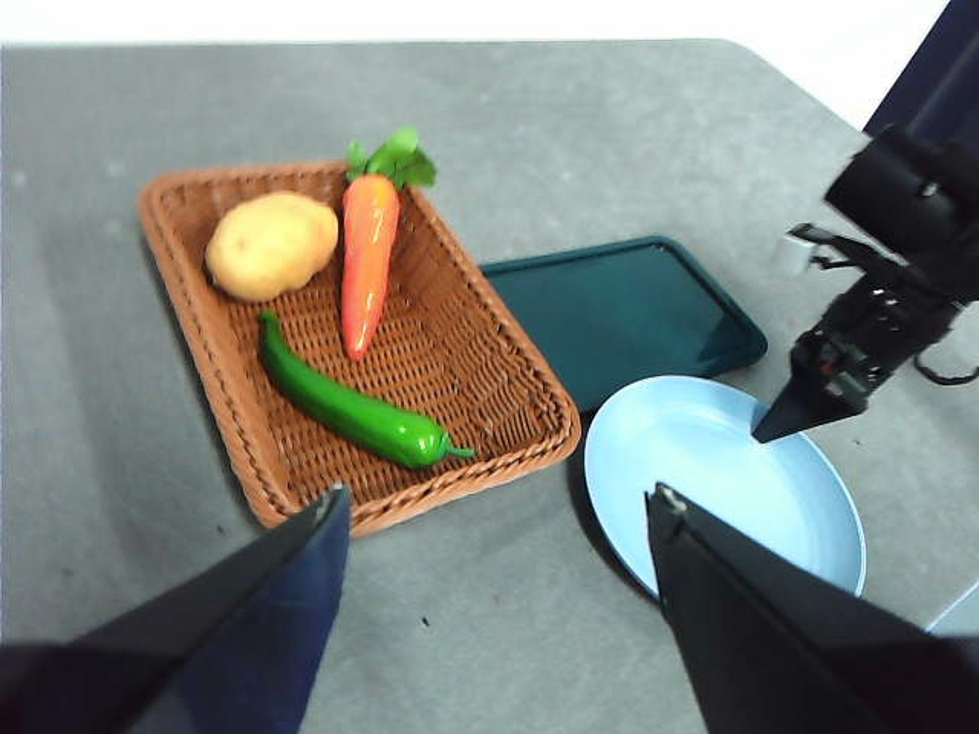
In order to align with the carrot at pixel (x=364, y=260), should the arm translate left or right? left
If the gripper moves 50 centimeters in the direction it points, is it still short of the basket at pixel (x=505, y=344), or not? (yes/no) No
What lateral correction lines the TCP up with the blue plate at pixel (x=673, y=444) (cm)? Leave out the unit. Use signs: + is right. 12.6
What is the forward (approach-axis) distance from the jaw tips to the carrot at pixel (x=364, y=260) (cm)? Leave out the unit. 35.8
Is the basket at pixel (x=505, y=344) left or right of the gripper, and by how much (cm)? Leave out the unit. Use signs: + is right. 0.3
Is the blue plate at pixel (x=673, y=444) still farther away than 23 centimeters along the line the tool tip is pointing? (yes/no) Yes
